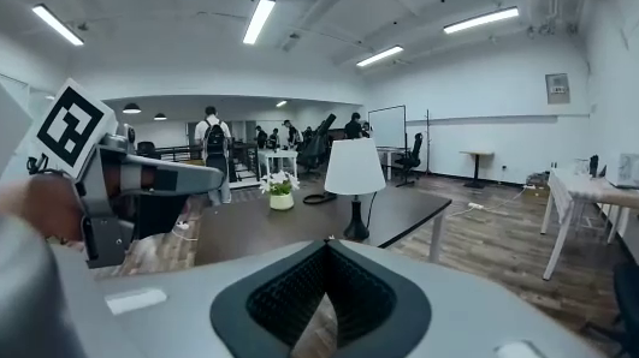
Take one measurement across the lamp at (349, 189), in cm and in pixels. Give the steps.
Real span: about 17.7 cm
Opposite edges: (325, 189), (380, 189)
Span in pixels = 380 - 325 = 55 px
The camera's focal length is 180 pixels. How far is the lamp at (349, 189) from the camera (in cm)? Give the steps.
Depth = focal length * real span / span in pixels = 180 * 17.7 / 55 = 57.9 cm
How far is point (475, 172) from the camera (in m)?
3.172
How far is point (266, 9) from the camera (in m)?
1.820
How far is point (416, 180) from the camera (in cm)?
382.6
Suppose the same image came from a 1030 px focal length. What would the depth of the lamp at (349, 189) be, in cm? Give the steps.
Depth = focal length * real span / span in pixels = 1030 * 17.7 / 55 = 331.5 cm
